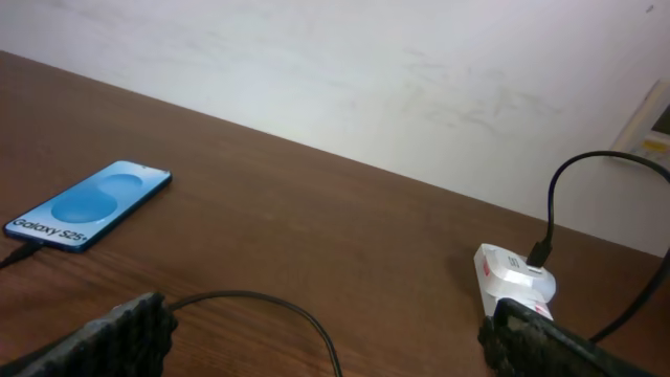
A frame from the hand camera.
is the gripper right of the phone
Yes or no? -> yes
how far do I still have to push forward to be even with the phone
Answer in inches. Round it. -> 8 inches in the pointing direction.
